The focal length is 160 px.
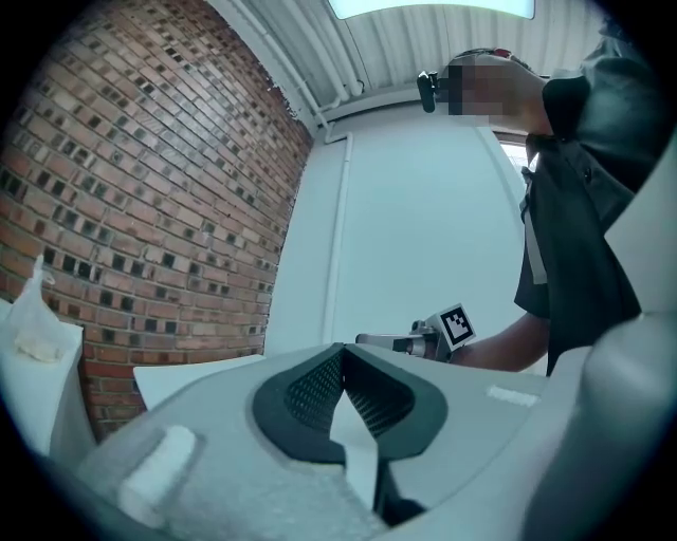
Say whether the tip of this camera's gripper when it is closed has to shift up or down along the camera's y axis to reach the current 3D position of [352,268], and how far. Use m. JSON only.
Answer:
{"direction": "up", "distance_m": 0.043}

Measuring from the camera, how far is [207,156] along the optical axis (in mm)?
488

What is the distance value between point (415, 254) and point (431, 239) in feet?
0.333

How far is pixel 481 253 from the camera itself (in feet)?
1.786

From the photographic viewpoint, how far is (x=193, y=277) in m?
0.497

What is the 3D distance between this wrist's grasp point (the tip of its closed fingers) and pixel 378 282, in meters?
0.603

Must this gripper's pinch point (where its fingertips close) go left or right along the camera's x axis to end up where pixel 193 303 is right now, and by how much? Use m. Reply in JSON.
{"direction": "left", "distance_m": 0.587}

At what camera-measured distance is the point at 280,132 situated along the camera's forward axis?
862 mm

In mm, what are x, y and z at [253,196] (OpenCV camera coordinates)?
(-459, -377, 748)

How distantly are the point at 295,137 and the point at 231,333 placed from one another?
137.5 centimetres

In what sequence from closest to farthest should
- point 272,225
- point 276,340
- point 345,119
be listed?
point 276,340
point 272,225
point 345,119

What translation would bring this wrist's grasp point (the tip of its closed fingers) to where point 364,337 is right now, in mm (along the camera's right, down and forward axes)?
(31, 60, 130)

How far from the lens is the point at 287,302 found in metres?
0.841

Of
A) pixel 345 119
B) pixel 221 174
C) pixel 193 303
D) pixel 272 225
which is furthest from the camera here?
pixel 345 119

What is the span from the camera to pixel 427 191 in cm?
71.5

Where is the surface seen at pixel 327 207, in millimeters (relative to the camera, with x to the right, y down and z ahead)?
(-75, -359, 931)

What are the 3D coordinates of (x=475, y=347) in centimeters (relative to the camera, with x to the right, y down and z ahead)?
(25.1, 14.9, 22.3)

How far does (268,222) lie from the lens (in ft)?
2.816

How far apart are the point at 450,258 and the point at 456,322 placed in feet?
1.599

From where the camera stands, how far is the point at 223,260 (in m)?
0.624

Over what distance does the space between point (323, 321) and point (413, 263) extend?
1.597ft

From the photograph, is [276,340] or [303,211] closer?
[276,340]

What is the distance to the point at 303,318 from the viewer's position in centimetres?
77.6

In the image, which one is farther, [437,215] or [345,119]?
[345,119]

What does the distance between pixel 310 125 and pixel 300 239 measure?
3.769 feet

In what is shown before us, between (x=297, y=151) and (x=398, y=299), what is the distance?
1237mm

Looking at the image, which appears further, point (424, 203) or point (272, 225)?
point (272, 225)
